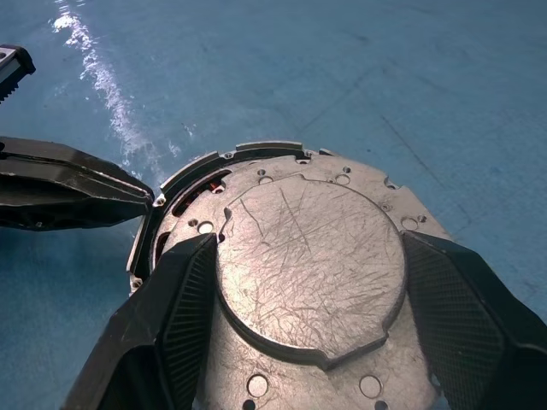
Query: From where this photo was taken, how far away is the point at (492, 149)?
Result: 18.3 cm, roughly.
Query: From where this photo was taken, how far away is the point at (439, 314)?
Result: 7.9 cm, roughly.
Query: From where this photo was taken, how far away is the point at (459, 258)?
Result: 7.8 cm, roughly.
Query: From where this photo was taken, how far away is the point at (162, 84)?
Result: 23.9 cm, roughly.
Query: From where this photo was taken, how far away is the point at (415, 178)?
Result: 17.5 cm, roughly.
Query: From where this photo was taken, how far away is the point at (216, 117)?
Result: 21.4 cm, roughly.
